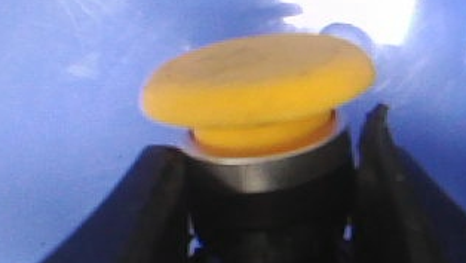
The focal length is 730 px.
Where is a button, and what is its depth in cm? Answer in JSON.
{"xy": [258, 95], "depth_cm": 10.7}
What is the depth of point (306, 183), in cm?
10.8
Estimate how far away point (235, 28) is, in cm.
18.0
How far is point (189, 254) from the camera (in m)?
0.110
